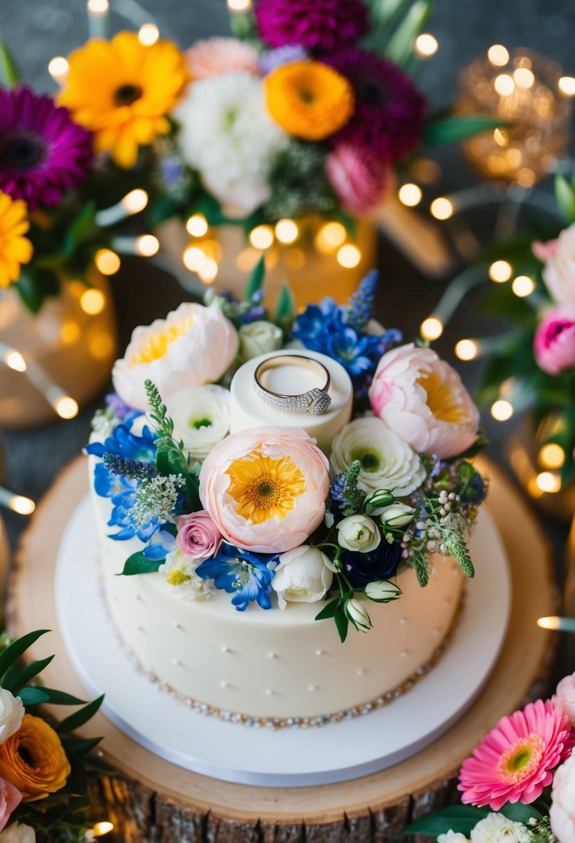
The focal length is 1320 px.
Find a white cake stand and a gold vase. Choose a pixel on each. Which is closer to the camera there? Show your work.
White cake stand: at (295, 742), depth: about 66.8 cm
Gold vase: at (281, 258), depth: about 94.9 cm
Comparison: 66.8 < 94.9
Answer: white cake stand
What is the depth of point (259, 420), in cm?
62.1
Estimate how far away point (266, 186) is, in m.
0.862
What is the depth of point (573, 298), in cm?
76.6
